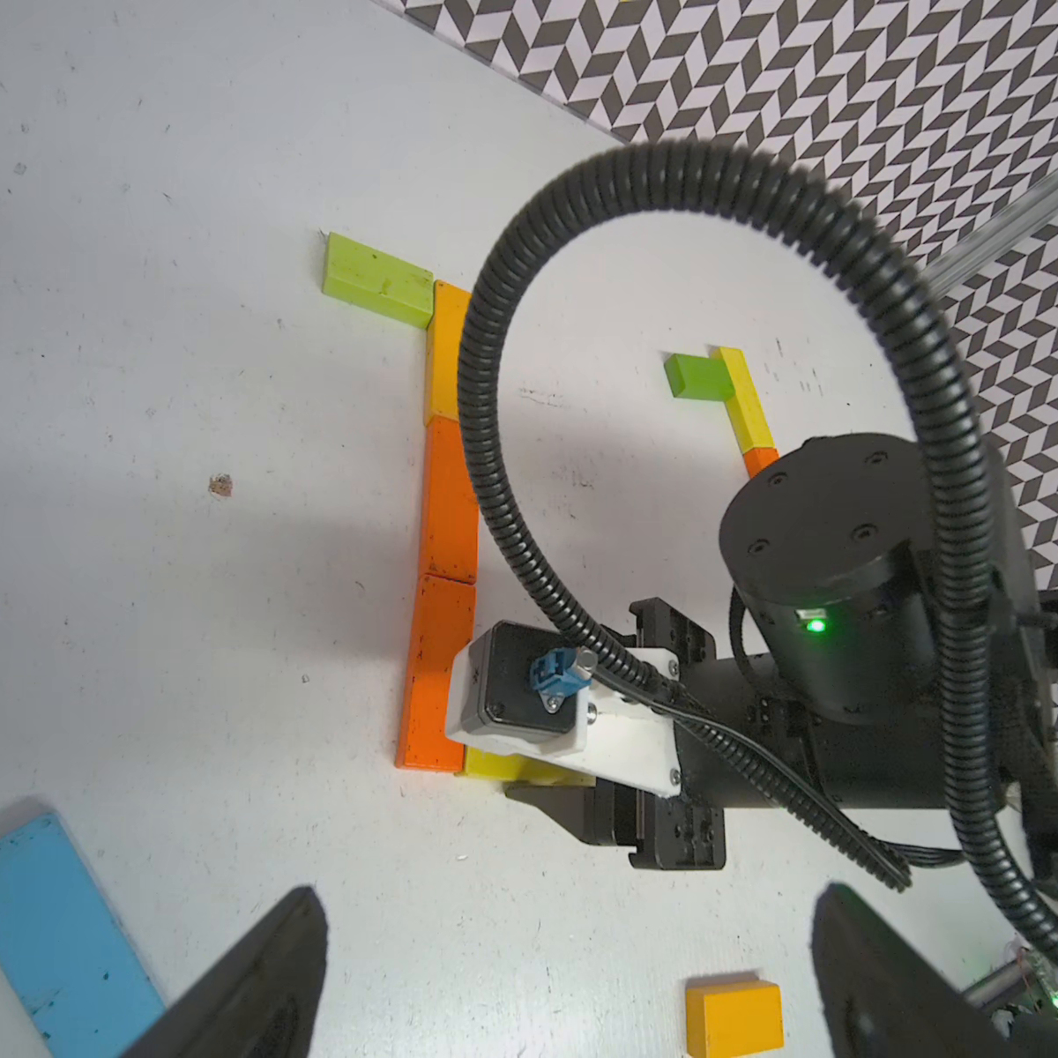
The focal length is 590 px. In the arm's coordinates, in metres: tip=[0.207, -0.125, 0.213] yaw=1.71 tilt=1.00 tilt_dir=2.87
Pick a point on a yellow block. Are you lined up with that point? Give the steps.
Yellow block: pixel (731, 1011)
Spot straight below the gripper: (295, 862)
Error right in the image ≈ 0.232 m
Error up in the image ≈ -0.072 m
Image right, in the arm's axes = (cos(yaw), sin(yaw)) = (cos(1.71), sin(1.71)) = (-0.139, 0.990)
Image up, in the arm's axes = (-sin(yaw), cos(yaw)) = (-0.990, -0.139)
Move = error right · image right + error up · image up = 0.232 · (-0.139, 0.990) + (-0.072) · (-0.990, -0.139) = (0.039, 0.240) m
New position = tip + move = (0.207, -0.125) + (0.039, 0.240) = (0.246, 0.115) m
Length of the move = √(0.039² + 0.240²) = 0.243 m
Lined up (within 0.02 m)? 0.243 ≥ 0.02, so no
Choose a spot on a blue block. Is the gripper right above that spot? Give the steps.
Blue block: pixel (26, 887)
Spot straight below the gripper: (295, 862)
Error right in the image ≈ -0.088 m
Error up in the image ≈ -0.006 m
Image right, in the arm's axes = (cos(yaw), sin(yaw)) = (cos(1.71), sin(1.71)) = (-0.139, 0.990)
Image up, in the arm's axes = (-sin(yaw), cos(yaw)) = (-0.990, -0.139)
Move = error right · image right + error up · image up = -0.088 · (-0.139, 0.990) + (-0.006) · (-0.990, -0.139) = (0.018, -0.086) m
New position = tip + move = (0.207, -0.125) + (0.018, -0.086) = (0.225, -0.211) m
Length of the move = √(0.018² + (-0.086)²) = 0.088 m
Lined up (within 0.02 m)? 0.088 ≥ 0.02, so no
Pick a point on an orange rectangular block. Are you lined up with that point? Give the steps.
Orange rectangular block: pixel (443, 622)
Spot straight below the gripper: (295, 862)
Error right in the image ≈ 0.053 m
Error up in the image ≈ 0.102 m
Image right, in the arm's axes = (cos(yaw), sin(yaw)) = (cos(1.71), sin(1.71)) = (-0.139, 0.990)
Image up, in the arm's axes = (-sin(yaw), cos(yaw)) = (-0.990, -0.139)
Move = error right · image right + error up · image up = 0.053 · (-0.139, 0.990) + 0.102 · (-0.990, -0.139) = (-0.108, 0.038) m
New position = tip + move = (0.207, -0.125) + (-0.108, 0.038) = (0.099, -0.087) m
Length of the move = √((-0.108)² + 0.038²) = 0.114 m
Lined up (within 0.02 m)? 0.114 ≥ 0.02, so no
